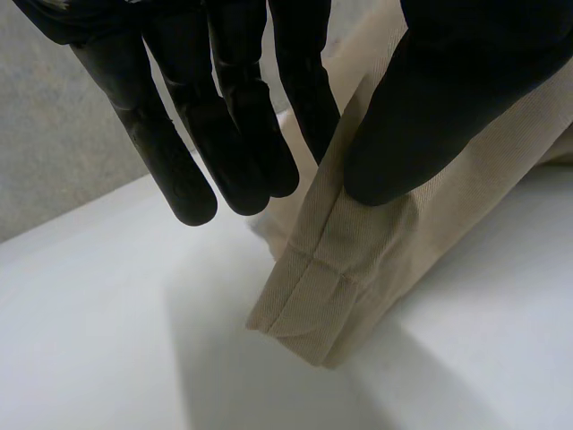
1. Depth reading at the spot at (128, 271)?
36.9 centimeters
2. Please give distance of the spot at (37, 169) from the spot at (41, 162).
1.3 centimeters
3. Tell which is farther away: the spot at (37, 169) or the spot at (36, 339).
the spot at (37, 169)
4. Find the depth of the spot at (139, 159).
60.2 centimeters
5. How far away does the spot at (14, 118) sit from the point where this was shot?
51.7 centimeters
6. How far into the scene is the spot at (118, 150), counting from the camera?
58.5 centimeters
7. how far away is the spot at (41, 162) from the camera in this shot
54.6 centimeters
